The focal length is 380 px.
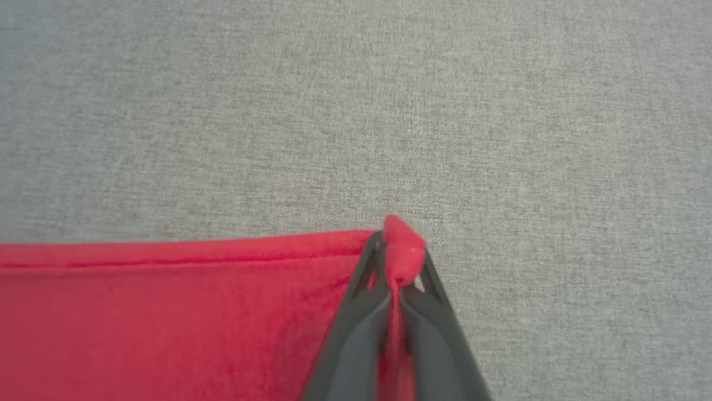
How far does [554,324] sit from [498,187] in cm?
5.6

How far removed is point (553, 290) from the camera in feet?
0.44

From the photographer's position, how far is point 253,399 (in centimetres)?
11.7

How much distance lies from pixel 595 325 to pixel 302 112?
14.2 cm

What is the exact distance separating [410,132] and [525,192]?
0.176 ft

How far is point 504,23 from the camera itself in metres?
0.18

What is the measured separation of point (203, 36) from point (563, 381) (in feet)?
0.67

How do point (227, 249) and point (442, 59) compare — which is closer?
point (227, 249)

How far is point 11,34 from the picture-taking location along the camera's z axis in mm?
175

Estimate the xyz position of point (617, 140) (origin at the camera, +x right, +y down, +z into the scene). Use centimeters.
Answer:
(11.6, -2.7, 15.8)

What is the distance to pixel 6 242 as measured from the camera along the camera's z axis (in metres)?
0.14

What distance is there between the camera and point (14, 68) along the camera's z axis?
6.59 inches

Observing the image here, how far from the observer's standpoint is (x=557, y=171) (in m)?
0.15

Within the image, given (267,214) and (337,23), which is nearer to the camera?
(267,214)

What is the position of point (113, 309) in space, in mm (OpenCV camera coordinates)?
(-81, 36, 128)

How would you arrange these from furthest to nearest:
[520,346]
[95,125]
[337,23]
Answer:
[337,23], [95,125], [520,346]

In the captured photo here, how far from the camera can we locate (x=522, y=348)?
12.9 cm

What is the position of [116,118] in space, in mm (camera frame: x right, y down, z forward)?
(-98, -33, 158)

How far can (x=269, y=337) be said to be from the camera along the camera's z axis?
12.3cm

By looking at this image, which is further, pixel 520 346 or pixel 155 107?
pixel 155 107

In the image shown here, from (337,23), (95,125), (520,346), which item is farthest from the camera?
(337,23)

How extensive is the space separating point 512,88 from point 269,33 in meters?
0.11

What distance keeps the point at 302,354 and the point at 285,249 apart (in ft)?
0.12
